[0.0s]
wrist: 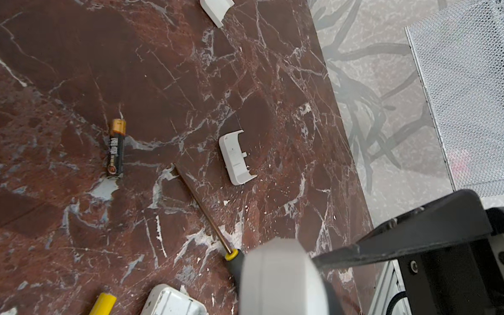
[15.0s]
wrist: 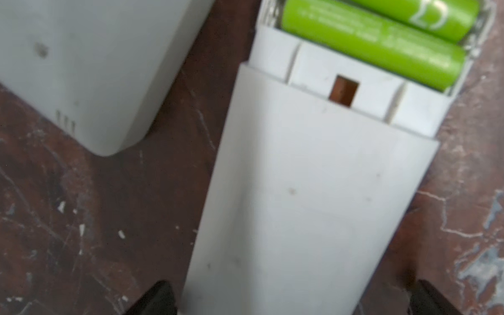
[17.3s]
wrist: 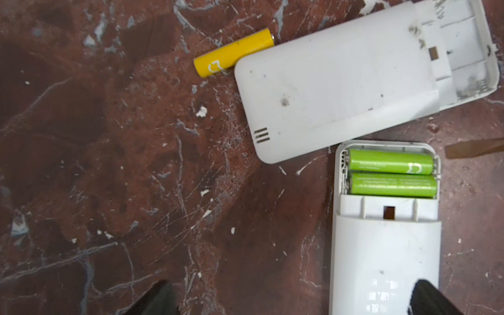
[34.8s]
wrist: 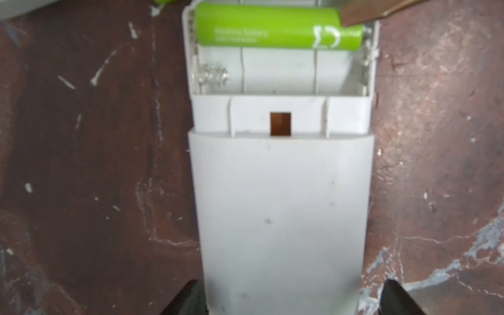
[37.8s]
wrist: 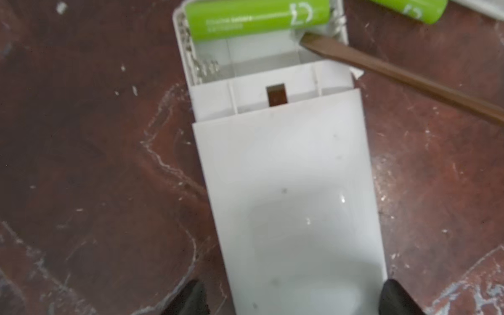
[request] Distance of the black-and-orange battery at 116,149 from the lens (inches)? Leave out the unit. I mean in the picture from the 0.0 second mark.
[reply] 9.0
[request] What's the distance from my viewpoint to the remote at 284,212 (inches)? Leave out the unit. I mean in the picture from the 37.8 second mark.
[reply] 3.5
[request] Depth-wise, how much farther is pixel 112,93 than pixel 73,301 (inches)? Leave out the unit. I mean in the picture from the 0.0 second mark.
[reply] 1.8
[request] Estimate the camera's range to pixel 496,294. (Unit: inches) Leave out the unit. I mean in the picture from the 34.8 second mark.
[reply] 4.1
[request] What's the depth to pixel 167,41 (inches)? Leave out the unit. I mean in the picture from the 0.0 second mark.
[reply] 11.8
